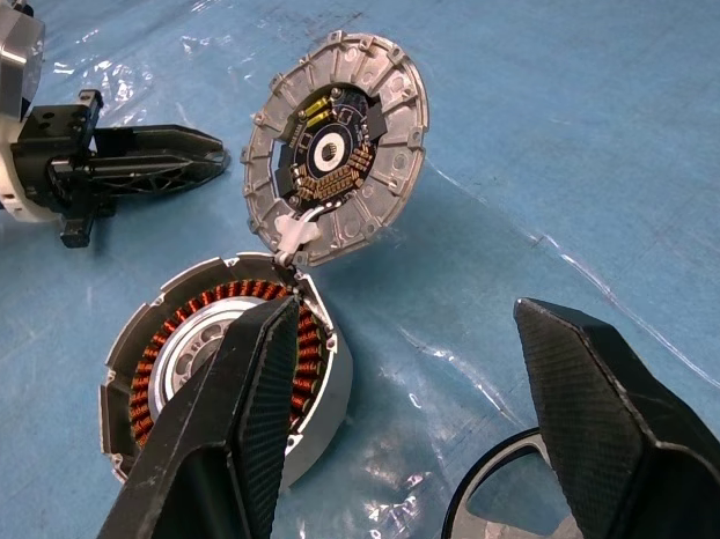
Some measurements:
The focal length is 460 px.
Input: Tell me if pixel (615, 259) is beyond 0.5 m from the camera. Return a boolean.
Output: false
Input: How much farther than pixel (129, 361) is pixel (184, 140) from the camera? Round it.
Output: 0.11 m
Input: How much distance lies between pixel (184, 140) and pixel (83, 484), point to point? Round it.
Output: 0.20 m
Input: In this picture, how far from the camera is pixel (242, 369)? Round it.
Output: 0.07 m
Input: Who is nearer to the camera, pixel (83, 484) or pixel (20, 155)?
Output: pixel (83, 484)
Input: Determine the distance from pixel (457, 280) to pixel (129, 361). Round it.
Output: 0.15 m
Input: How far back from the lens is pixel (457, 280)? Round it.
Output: 0.21 m
